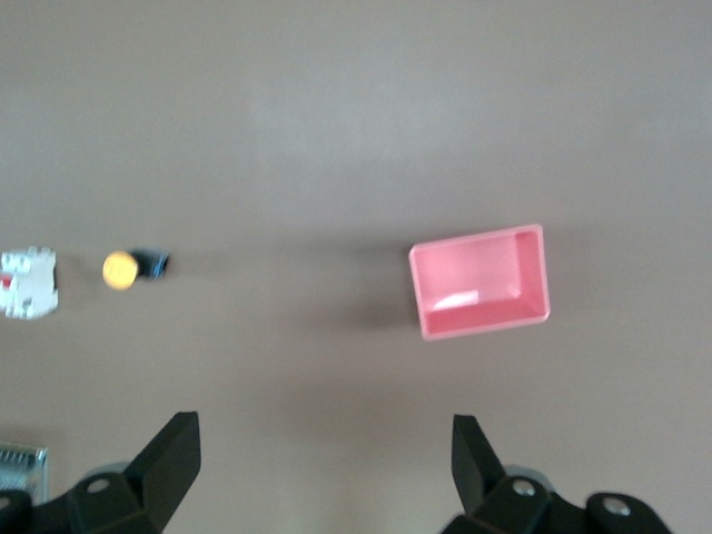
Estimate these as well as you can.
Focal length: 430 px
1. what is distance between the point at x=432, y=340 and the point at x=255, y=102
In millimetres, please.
372 mm
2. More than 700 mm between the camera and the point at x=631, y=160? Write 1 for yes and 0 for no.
0
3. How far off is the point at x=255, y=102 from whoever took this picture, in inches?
20.3 in
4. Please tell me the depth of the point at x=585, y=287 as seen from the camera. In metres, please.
0.544 m
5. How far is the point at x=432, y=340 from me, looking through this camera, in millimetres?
568 mm
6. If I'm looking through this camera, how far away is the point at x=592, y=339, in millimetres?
558 mm
